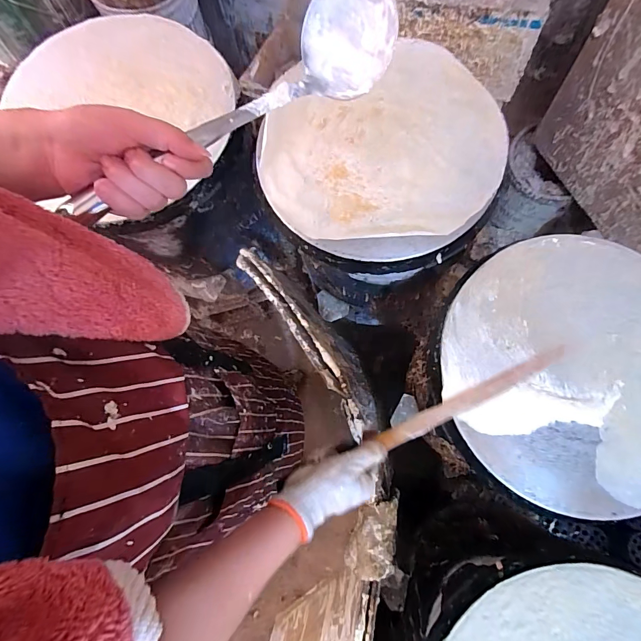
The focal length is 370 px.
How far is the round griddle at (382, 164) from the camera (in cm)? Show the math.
Endpoints: (282, 222), (494, 99)
Physical size ≈ 38.3 cm
Size in pixels = √((494 - 282)² + (222 - 99)²) = 245 px
Depth = focal length · physical size / size in pixels = 370 · 38.3 / 245 = 57.8 cm
